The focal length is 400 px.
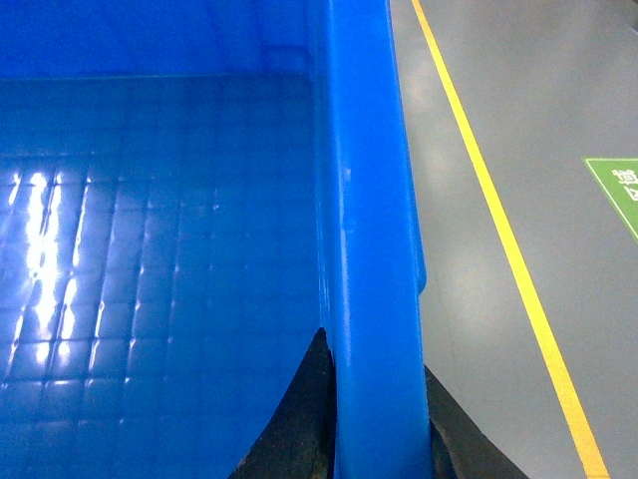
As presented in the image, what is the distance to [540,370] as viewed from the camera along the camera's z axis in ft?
3.794

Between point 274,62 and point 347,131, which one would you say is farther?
point 274,62

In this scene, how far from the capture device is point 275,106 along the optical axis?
27.7cm

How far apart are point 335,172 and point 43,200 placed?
259mm

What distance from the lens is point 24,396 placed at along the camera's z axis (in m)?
0.218

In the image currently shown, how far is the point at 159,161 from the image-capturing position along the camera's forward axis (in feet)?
0.874

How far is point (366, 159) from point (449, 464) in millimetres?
57

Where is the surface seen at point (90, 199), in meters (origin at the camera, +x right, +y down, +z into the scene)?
(-0.154, -0.032, 0.260)

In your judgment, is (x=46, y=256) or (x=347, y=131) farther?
(x=46, y=256)

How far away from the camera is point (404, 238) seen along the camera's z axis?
0.251 feet

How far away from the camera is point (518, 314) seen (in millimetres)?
1251

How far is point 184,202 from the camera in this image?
0.257m

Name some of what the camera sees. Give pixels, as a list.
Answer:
- green floor sign [618,191]

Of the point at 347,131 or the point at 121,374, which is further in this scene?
the point at 121,374

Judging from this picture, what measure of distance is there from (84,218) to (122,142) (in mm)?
58

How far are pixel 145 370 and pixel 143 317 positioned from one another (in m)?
0.030

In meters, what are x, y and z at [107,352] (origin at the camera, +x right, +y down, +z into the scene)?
(-0.125, 0.060, 0.226)

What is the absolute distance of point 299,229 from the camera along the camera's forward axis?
24.8 centimetres
